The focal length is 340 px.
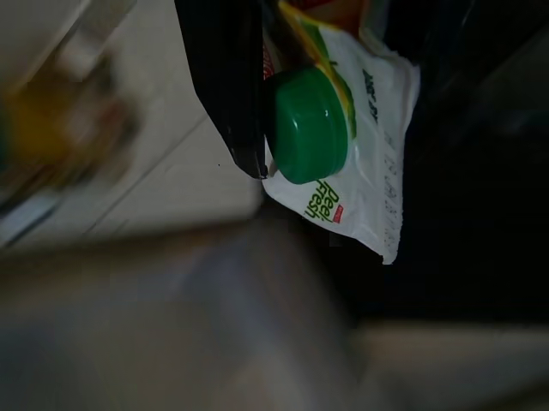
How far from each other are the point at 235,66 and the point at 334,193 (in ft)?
0.16

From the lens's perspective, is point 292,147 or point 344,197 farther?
point 344,197

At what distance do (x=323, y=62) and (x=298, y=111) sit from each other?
12 millimetres

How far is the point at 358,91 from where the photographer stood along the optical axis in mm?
70

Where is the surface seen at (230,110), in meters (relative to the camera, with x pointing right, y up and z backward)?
(-0.010, 0.024, -0.076)

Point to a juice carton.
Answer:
(360,128)

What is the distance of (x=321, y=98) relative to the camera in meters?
0.07

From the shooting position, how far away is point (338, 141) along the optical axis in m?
0.07

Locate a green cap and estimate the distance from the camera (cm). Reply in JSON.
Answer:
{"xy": [310, 125], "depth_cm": 7.0}

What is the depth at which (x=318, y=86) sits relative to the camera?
0.07 meters

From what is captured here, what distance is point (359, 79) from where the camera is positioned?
0.07 m

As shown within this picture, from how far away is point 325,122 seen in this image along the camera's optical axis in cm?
7.1

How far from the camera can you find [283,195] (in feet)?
0.40

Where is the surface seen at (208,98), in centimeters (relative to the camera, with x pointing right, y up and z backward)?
(-1.6, 2.8, -8.2)

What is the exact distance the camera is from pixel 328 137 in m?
0.07

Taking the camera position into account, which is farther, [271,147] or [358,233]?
[358,233]
